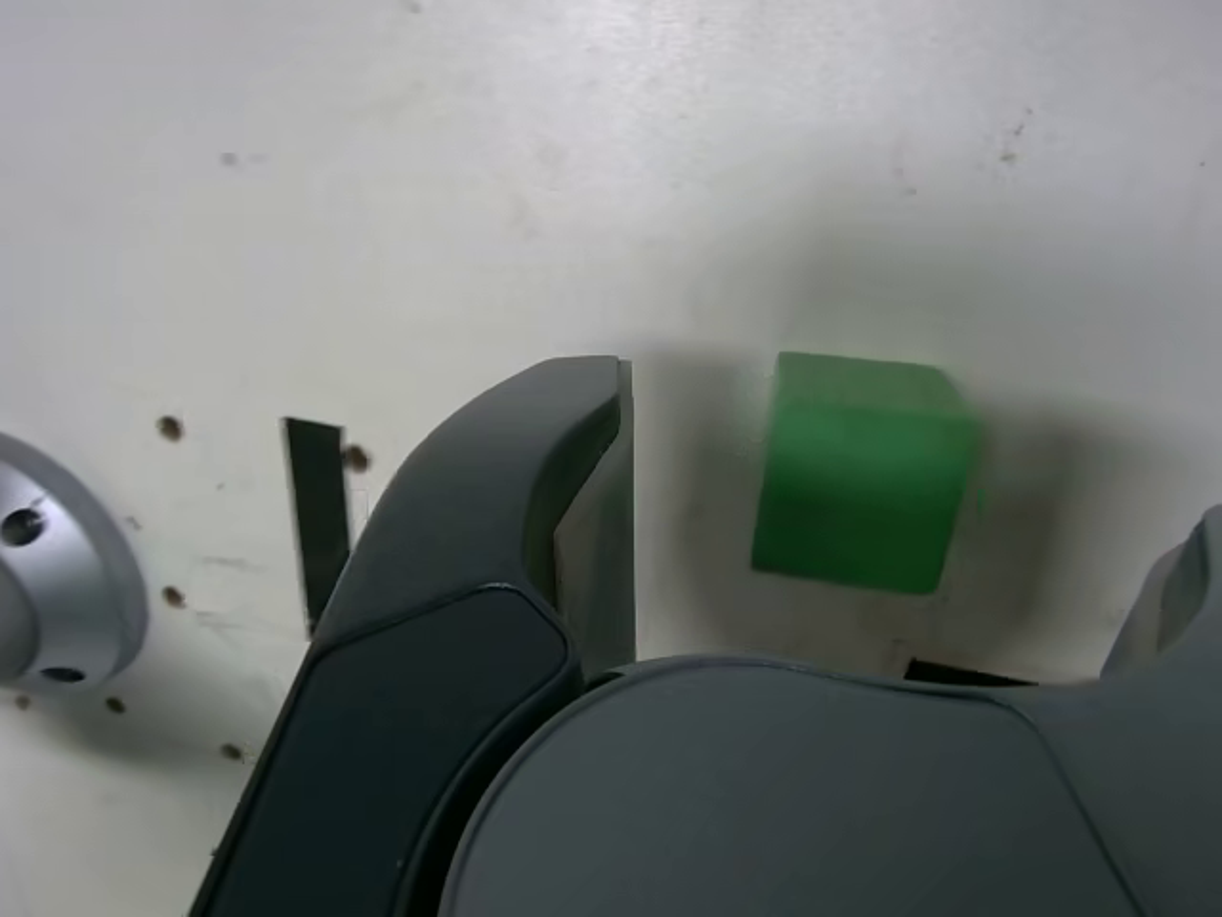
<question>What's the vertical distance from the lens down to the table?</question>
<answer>7 inches</answer>
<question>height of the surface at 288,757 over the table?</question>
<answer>6 inches</answer>
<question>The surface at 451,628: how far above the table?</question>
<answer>5 inches</answer>
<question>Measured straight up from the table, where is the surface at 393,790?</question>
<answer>6 inches</answer>
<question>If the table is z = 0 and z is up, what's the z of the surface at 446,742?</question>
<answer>6 inches</answer>
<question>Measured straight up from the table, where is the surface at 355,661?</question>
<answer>5 inches</answer>
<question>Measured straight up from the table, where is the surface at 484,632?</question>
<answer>5 inches</answer>
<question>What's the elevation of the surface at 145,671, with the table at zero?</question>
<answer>0 inches</answer>
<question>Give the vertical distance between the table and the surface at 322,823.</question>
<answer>6 inches</answer>
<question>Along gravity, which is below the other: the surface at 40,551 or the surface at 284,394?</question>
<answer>the surface at 284,394</answer>
